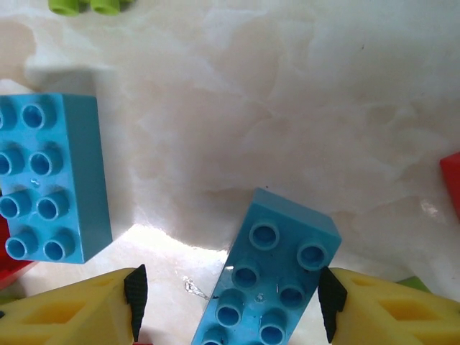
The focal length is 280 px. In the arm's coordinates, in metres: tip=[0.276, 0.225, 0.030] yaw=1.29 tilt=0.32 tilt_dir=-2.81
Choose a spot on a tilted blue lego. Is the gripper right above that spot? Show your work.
Tilted blue lego: pixel (277, 276)
Where the gripper would land: (233, 278)
Error right in the picture ≈ 0.015 m
Error up in the picture ≈ 0.000 m
Picture right, in the arm's axes = (cos(yaw), sin(yaw)) = (cos(1.29), sin(1.29)) = (0.277, 0.961)
Picture up, in the arm's axes = (-sin(yaw), cos(yaw)) = (-0.961, 0.277)
Move = error right · picture right + error up · picture up = 0.015 · (0.277, 0.961) + 0.000 · (-0.961, 0.277) = (0.004, 0.014) m
Target = tip + move = (0.276, 0.225) + (0.004, 0.014) = (0.280, 0.239) m
Length of the move = √(0.004² + 0.014²) = 0.015 m
Lined up (within 0.02 m)? 0.015 < 0.02, so yes
